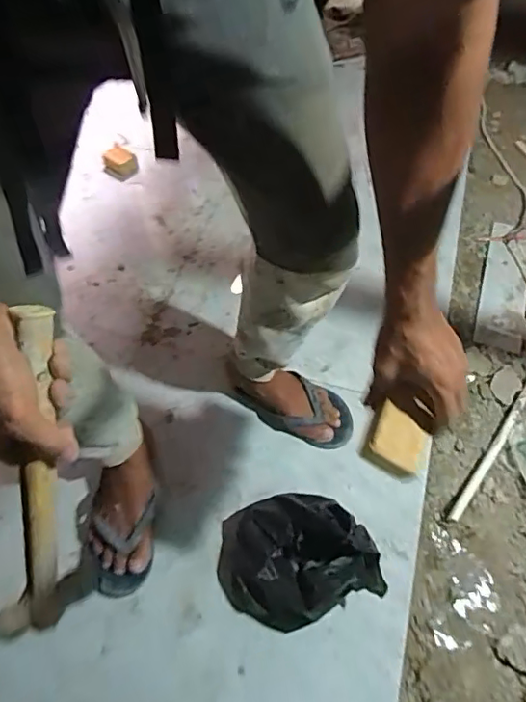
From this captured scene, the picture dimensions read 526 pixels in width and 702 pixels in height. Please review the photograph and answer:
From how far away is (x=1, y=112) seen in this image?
0.449m

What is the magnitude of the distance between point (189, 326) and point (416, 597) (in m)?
0.654

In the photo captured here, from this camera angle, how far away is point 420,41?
0.337 metres

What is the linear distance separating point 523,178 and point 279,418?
1.045 metres

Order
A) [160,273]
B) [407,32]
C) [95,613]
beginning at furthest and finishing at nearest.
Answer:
[160,273]
[95,613]
[407,32]

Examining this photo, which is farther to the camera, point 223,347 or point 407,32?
point 223,347

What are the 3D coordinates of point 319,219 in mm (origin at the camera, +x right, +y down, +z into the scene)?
(60, -138, 547)

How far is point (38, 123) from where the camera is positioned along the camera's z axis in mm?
466

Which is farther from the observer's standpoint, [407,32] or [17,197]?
[17,197]

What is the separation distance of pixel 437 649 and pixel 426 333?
58.7 centimetres

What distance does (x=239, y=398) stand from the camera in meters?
1.048

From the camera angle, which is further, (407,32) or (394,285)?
(394,285)

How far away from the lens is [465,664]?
32.00 inches

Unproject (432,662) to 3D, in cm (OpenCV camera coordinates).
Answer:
(25.4, 46.0, 81.8)

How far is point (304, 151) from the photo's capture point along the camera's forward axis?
20.43 inches

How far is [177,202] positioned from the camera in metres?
1.357

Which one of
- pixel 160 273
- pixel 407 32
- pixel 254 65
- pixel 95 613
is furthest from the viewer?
pixel 160 273

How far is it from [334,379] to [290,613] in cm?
42.6

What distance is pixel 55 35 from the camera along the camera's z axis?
0.454 m

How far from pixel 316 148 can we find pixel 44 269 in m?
0.295

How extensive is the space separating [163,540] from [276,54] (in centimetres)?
74.5

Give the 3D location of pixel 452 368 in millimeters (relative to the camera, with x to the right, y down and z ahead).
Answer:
(187, 16, 518)

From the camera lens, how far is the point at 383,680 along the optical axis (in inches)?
31.26
